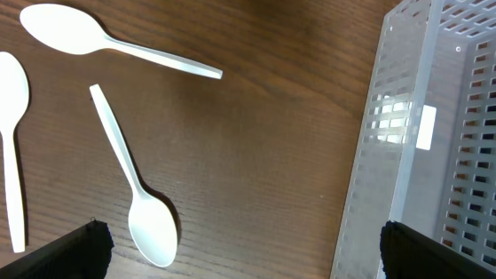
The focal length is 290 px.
Q: lateral/vertical alignment correction for the white spoon at <4, 87>
[a] left 0.203 metres and up 0.002 metres
[b] right 0.203 metres and up 0.002 metres
A: a
Q: If the hand keeps moving straight where it points, how far until the fingertips are level with the white spoon at <4, 87>?
[a] 0.166 metres
[b] 0.100 metres
A: a
Q: Is the white basket at <438, 180> leftward or rightward of the gripper?
[a] right
[b] left
A: a
Q: how far in front of the tool tip is the white basket at <438, 180>, along the approach
[a] 0.096 metres
[b] 0.051 metres
[c] 0.332 metres
[d] 0.178 metres
A: d
